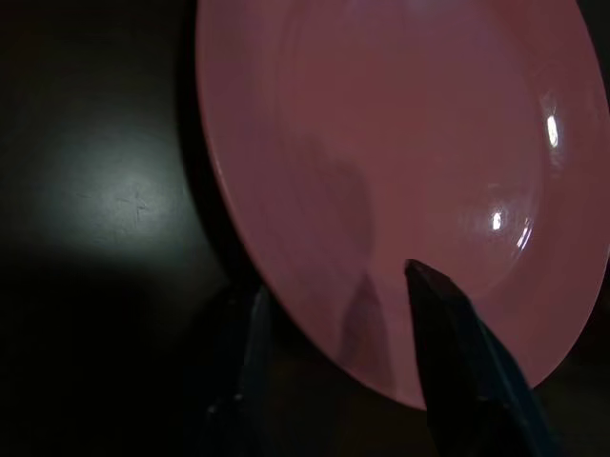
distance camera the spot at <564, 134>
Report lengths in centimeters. Depth: 19.7 centimeters.
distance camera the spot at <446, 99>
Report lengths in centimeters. Depth: 15.5 centimeters.
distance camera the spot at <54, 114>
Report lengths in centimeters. Depth: 8.7 centimeters.
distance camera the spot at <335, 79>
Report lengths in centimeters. Depth: 12.5 centimeters.
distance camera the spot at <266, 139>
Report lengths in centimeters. Depth: 10.2 centimeters.
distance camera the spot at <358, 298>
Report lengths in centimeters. Depth: 11.2 centimeters.
